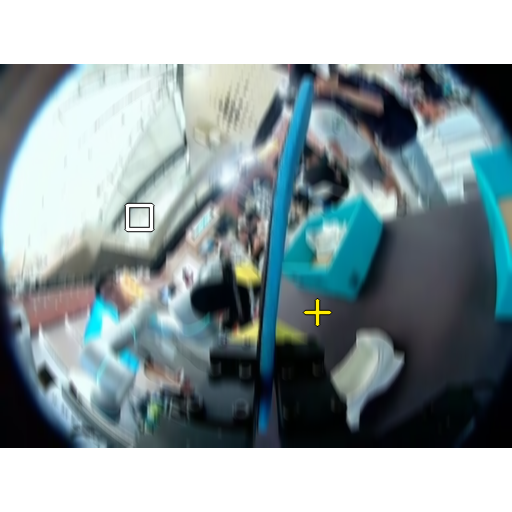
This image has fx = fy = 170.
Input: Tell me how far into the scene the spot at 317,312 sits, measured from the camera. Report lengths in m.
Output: roughly 0.54 metres
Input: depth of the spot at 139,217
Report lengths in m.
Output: roughly 4.72 metres
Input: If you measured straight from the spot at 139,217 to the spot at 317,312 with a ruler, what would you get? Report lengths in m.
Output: roughly 6.69 metres
